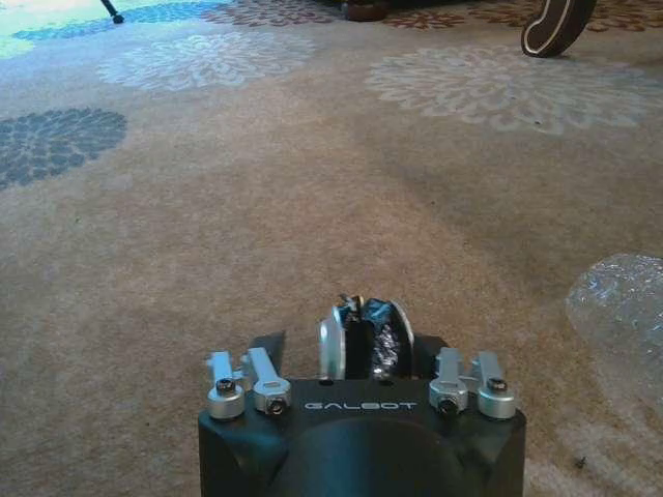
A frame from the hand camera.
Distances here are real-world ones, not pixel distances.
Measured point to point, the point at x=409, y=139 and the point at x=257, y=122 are 20.9 centimetres apart.
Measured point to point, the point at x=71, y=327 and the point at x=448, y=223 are 30.4 centimetres apart.
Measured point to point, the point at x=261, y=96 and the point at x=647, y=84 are 58.7 centimetres apart.
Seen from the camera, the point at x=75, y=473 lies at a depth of 20.4 centimetres.
